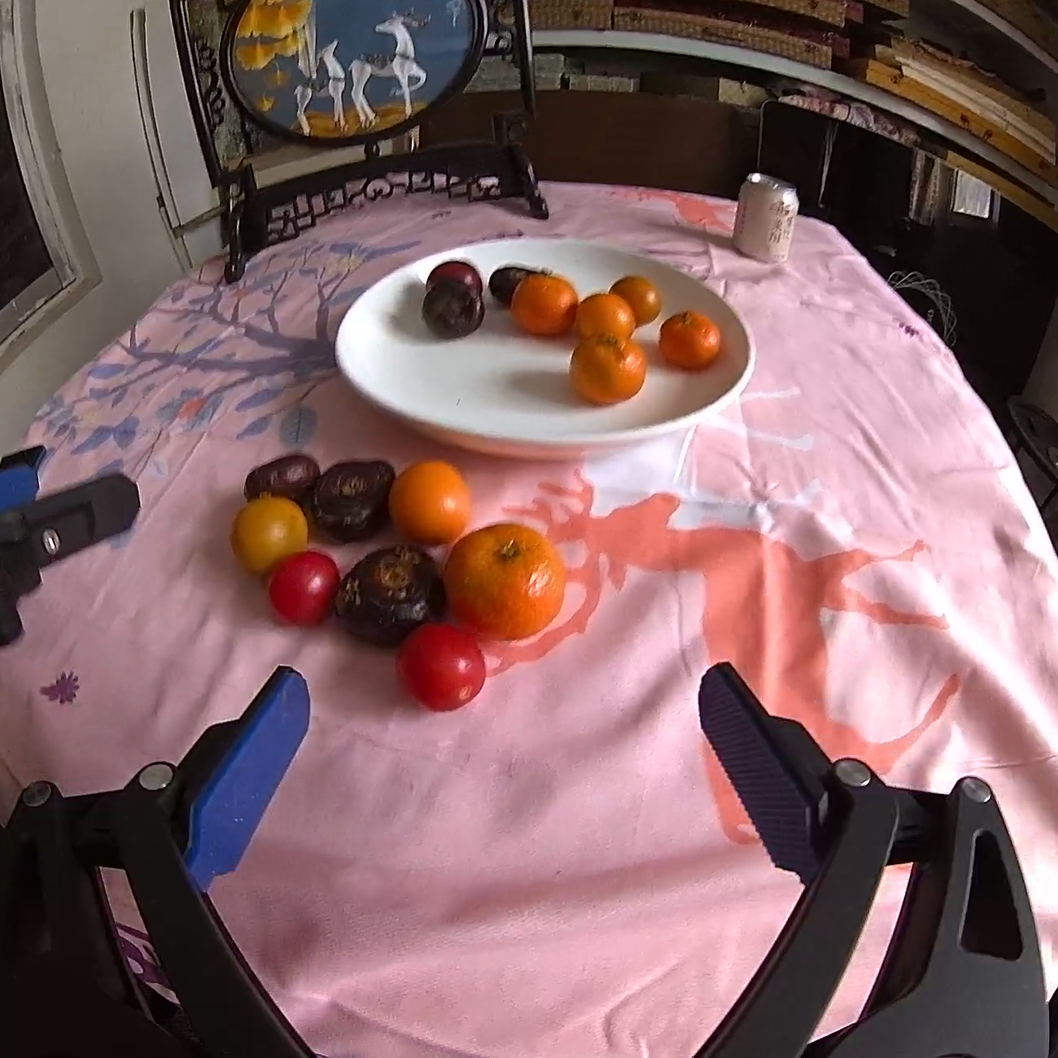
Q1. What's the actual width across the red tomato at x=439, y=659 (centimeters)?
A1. 3.1 cm.

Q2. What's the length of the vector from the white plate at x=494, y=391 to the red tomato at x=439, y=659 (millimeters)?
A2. 169 mm.

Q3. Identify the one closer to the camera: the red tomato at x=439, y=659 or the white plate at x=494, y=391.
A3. The red tomato.

